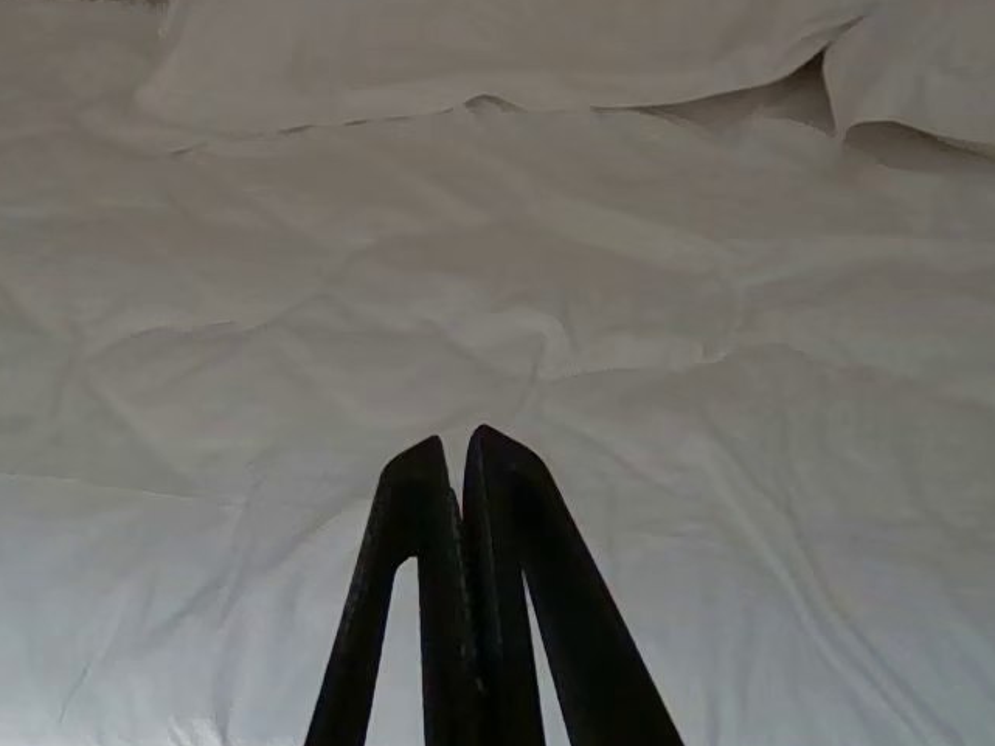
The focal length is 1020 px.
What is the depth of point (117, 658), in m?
0.51
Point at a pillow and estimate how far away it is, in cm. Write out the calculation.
Location: (328, 31)
Opposite edges: (166, 36), (832, 36)
Size in the image = 832 - 166 = 666 px
Actual size ≈ 59.5 cm
Distance = focal length × actual size / size in the image = 1020 × 59.5 / 666 = 91.1 cm
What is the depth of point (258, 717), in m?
0.49
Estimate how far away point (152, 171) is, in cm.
86.6
